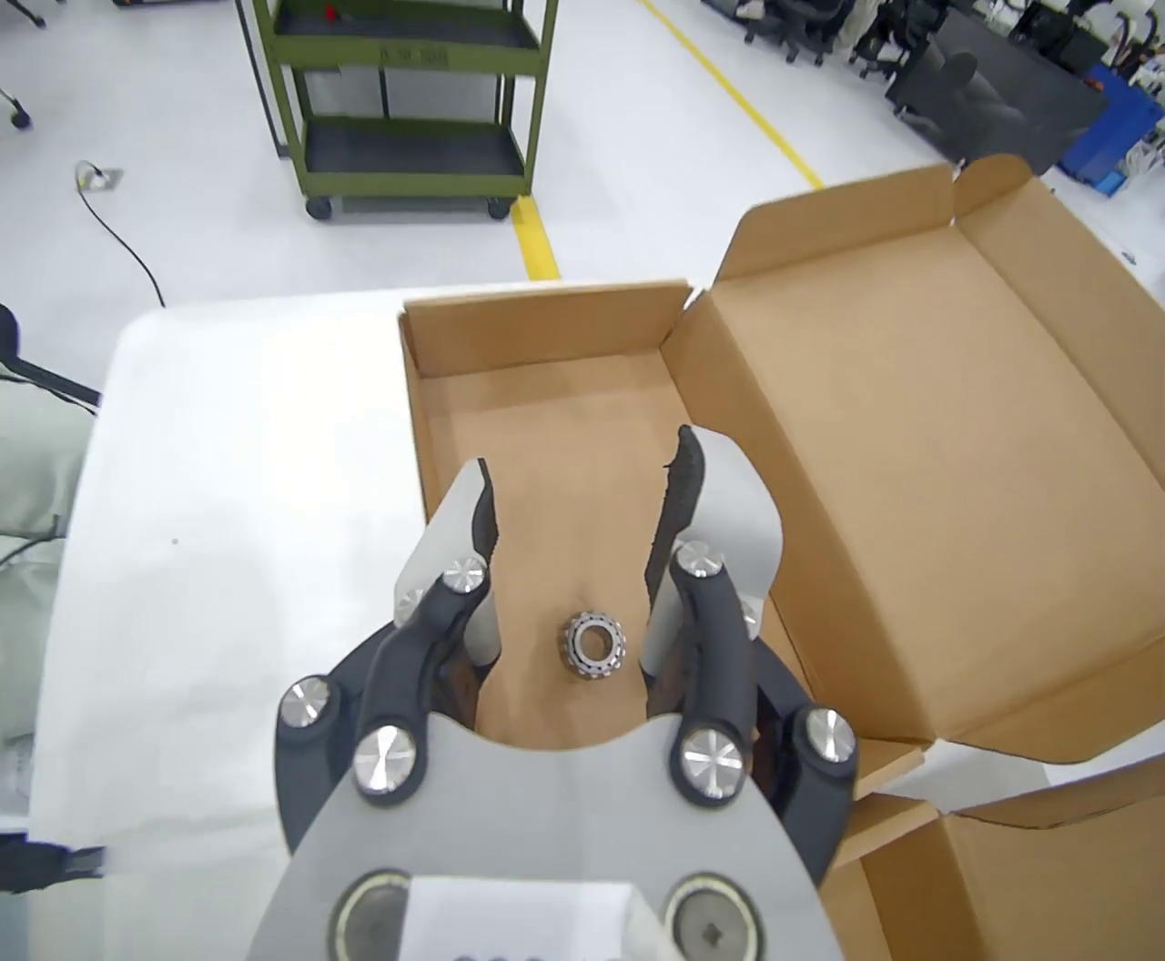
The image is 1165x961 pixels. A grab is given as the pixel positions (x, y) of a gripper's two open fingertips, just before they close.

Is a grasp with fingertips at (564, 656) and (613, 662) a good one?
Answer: No

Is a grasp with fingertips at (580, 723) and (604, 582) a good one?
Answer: Yes

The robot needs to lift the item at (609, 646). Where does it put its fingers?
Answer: [[568, 595], [611, 698]]

